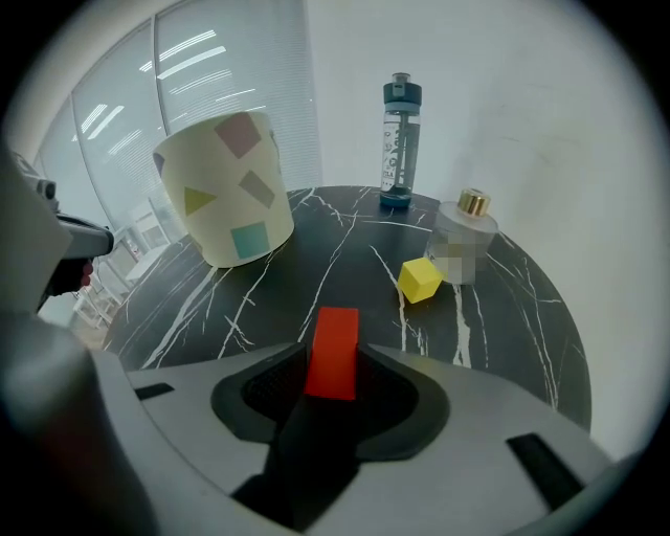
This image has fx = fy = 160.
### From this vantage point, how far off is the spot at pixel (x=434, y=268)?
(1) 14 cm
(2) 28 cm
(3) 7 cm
(1)

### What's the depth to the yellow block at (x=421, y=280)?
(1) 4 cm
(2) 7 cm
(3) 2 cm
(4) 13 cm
(4)

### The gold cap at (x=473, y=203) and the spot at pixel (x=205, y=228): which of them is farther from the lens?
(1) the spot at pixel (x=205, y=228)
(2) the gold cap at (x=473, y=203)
(1)

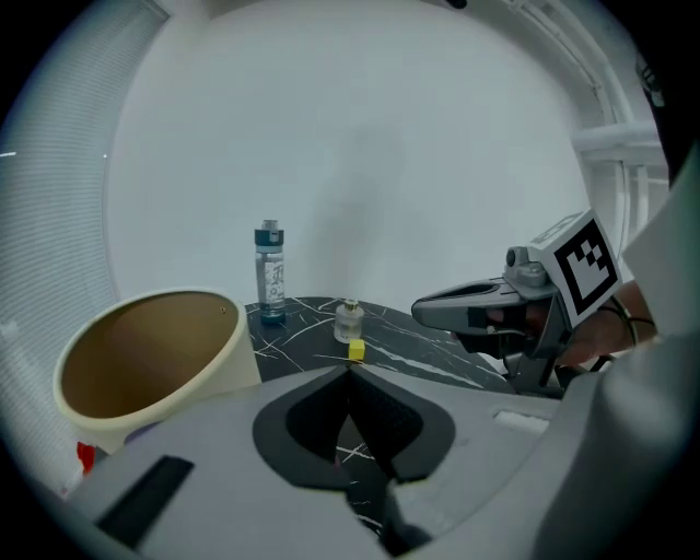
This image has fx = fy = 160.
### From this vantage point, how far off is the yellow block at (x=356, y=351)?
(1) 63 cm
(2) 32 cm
(2)

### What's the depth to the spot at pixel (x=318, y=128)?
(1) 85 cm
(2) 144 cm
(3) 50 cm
(3)

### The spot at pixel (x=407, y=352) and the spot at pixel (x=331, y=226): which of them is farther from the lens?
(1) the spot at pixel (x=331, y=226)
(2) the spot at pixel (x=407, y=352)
(1)

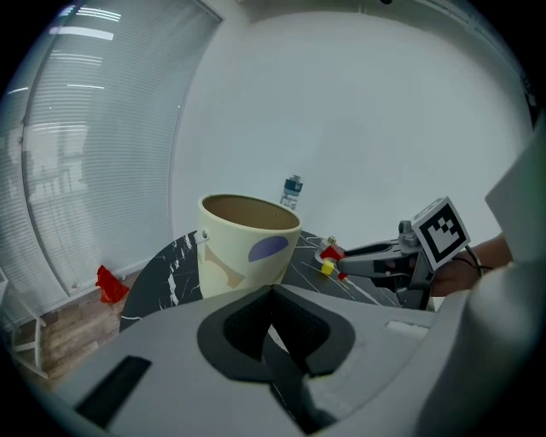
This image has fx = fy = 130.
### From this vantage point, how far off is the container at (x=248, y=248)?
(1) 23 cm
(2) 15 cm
(2)

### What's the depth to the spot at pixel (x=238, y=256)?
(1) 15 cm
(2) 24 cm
(1)

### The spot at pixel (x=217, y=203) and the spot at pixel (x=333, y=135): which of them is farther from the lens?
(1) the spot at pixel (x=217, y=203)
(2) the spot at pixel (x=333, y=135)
(2)

